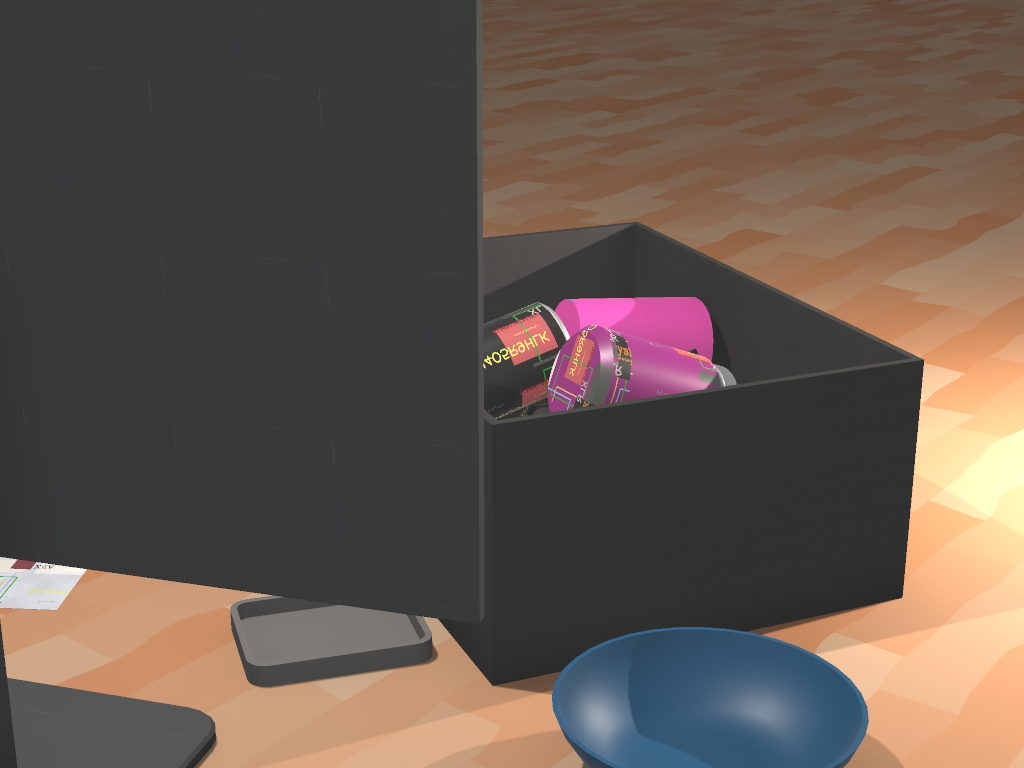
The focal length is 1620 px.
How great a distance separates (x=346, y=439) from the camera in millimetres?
756

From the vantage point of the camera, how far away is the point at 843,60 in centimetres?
344.4

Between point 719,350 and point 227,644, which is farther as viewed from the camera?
point 719,350

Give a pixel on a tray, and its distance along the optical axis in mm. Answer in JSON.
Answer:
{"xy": [322, 640], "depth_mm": 1034}

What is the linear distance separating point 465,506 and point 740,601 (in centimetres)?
34.8

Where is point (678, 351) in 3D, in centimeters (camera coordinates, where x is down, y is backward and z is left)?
(-2.2, -110.6, -11.3)

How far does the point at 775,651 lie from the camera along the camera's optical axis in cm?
94.9

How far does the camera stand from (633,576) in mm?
1003

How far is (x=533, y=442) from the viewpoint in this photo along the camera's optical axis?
3.098 ft

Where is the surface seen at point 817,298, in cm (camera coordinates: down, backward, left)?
(-9.3, -176.9, -33.3)

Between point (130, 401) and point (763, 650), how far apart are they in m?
0.401

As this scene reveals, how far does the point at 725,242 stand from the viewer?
199.7 cm

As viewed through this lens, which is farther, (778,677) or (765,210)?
(765,210)

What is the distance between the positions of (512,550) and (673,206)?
4.198ft

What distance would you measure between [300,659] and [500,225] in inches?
45.48

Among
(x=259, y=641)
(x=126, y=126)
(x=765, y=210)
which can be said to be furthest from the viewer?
(x=765, y=210)

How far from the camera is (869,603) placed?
1087 millimetres

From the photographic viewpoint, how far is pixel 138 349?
0.772 meters
